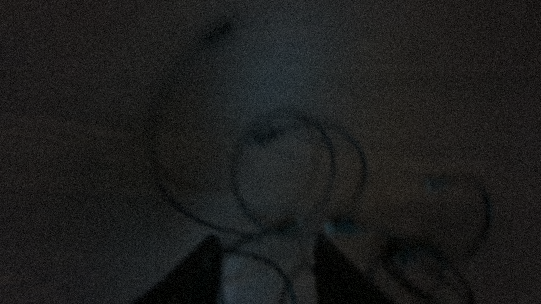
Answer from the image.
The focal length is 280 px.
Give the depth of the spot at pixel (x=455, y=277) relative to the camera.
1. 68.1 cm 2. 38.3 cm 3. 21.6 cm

2

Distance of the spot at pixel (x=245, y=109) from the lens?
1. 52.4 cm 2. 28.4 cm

2

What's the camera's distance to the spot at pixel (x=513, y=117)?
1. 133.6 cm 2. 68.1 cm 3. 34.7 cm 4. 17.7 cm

3

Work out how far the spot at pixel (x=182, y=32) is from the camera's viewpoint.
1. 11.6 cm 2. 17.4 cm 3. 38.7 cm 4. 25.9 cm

4

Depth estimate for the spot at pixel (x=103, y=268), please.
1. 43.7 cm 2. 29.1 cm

2

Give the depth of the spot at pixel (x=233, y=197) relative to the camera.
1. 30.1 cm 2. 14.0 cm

1

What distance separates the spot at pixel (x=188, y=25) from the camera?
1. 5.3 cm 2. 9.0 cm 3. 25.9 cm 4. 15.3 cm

3

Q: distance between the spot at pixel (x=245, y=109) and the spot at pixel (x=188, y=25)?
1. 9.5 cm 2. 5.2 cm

1

